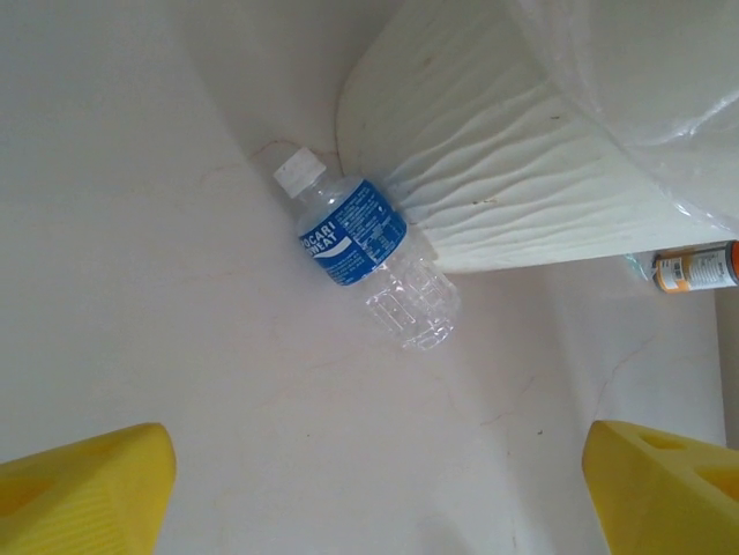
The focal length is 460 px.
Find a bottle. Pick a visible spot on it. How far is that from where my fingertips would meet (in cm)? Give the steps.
Where the fingertips would meet: pixel (377, 446), depth ≈ 9.4 cm
Bottle: pixel (352, 231), depth ≈ 28.7 cm
Forward = object depth − fingertip depth = 28.7 − 9.4 = 19.3 cm
Right of the fingertips ≈ -1.3 cm
Down from the fingertips ≈ -6.3 cm
Straight-line distance = √(forward² + right² + down²) = √(19.3² + (-1.3)² + (-6.3)²) = 20.3 cm
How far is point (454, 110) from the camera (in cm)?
24.2
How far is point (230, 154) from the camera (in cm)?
31.2
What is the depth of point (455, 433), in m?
0.380
